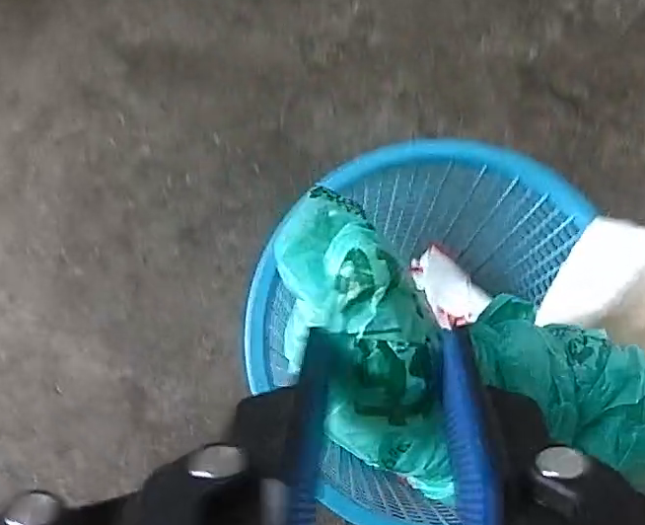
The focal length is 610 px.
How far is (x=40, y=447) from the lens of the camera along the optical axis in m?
0.510

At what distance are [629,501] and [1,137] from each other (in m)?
0.667

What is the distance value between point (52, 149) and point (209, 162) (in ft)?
0.566

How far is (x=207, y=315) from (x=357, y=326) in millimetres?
444

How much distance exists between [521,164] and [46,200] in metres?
0.453

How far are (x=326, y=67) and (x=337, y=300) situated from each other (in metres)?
0.541

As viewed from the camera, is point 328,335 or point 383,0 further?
point 383,0

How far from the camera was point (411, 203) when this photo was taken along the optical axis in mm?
424

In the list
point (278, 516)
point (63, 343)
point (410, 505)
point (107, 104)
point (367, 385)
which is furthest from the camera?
point (107, 104)

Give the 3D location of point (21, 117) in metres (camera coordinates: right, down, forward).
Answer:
(-0.331, -0.149, 0.592)

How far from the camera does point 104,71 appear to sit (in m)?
0.610

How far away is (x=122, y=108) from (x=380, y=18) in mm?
302

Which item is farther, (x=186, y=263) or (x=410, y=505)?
(x=186, y=263)

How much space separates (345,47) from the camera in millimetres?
632

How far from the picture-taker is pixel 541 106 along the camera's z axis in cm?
62.6

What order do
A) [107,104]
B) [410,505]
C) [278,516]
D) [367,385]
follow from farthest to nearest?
[107,104] > [410,505] > [367,385] > [278,516]

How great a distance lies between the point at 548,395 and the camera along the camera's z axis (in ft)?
0.442

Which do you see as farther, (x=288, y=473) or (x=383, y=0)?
(x=383, y=0)

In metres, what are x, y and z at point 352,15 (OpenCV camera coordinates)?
(0.031, -0.277, 0.643)

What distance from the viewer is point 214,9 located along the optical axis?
0.637 m

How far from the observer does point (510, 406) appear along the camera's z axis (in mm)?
94

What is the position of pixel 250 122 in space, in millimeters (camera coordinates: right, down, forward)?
(-75, -140, 602)

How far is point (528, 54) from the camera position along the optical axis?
0.643 m
